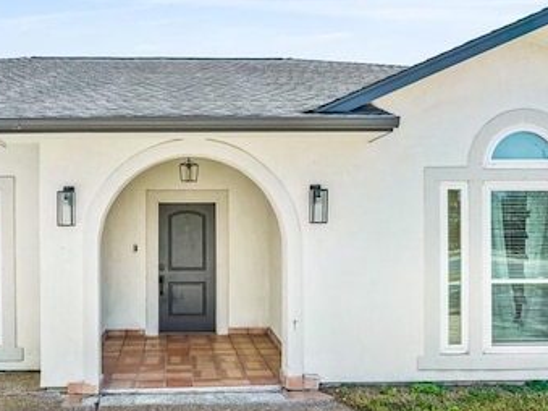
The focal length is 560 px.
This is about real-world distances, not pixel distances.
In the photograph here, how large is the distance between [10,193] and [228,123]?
143 inches

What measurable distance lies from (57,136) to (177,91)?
2.05m

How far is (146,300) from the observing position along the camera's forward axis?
35.0 ft

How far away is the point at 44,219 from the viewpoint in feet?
23.2

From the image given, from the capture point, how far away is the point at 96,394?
706cm

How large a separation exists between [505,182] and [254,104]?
3.60 m

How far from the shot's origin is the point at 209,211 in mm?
11034

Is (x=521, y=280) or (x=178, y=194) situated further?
(x=178, y=194)

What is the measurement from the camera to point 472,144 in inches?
324

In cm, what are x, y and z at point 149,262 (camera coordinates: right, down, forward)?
(-244, 112, 1069)

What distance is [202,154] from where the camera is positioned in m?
7.56

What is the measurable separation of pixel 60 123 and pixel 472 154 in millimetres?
5477

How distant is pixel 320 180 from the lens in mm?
7867

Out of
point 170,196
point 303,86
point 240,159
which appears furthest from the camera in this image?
point 170,196

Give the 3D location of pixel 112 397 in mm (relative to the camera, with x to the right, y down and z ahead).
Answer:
(-2135, 2534, 7061)

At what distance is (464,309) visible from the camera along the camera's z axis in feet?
26.8

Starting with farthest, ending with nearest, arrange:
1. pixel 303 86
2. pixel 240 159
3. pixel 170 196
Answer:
pixel 170 196
pixel 303 86
pixel 240 159

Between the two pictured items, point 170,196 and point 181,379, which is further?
point 170,196

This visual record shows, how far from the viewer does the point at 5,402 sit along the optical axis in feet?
21.7

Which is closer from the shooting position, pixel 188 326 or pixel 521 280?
pixel 521 280

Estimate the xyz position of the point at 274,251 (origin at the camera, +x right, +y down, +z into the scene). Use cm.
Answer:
(-4, 87, 1062)

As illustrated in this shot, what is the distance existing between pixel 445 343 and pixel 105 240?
6.19 meters

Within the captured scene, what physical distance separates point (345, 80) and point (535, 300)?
4463mm
